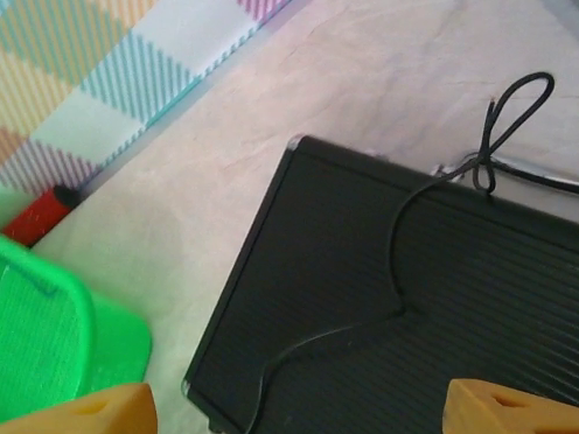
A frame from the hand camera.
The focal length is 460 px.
Operator: Say which is more distant from the camera: the surface at (112, 0) or the surface at (50, 149). Tell me briefly.
Robot: The surface at (50, 149) is the more distant one.
Operator: Estimate the distance between the camera and the surface at (230, 70). Tell me briefly.
Robot: The depth is 48.4 cm.
Operator: Estimate depth: the surface at (290, 41). Tell me briefly.
Robot: Close to 42.7 cm.
Operator: How far does the camera sit from the surface at (528, 310)? Tell me briefly.
Robot: 21.5 cm.
Operator: Can you tell how far the surface at (518, 76) is from the camera? Tell me briefly.
Robot: It's 30.8 cm away.
